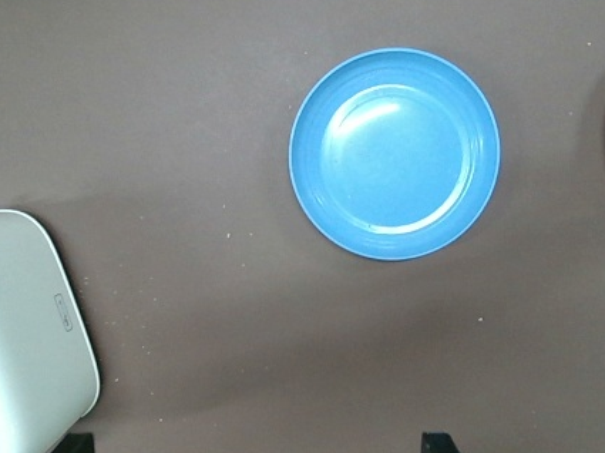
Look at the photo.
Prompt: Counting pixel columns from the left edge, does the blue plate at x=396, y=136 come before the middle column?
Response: no

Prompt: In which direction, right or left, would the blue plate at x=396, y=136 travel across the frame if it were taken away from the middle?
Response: right

